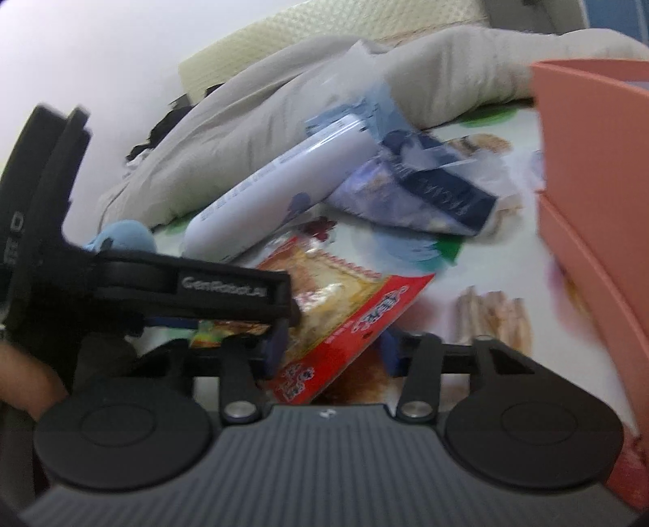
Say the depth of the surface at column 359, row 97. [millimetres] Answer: 361 mm.
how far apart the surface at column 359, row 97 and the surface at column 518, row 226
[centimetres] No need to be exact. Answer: 27 cm.
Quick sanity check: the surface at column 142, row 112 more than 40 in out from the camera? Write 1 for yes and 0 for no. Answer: 1
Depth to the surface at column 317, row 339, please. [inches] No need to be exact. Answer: 6 in.
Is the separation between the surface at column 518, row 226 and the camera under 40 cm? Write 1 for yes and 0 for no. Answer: 1
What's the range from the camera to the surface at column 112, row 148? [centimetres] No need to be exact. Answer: 142 cm.
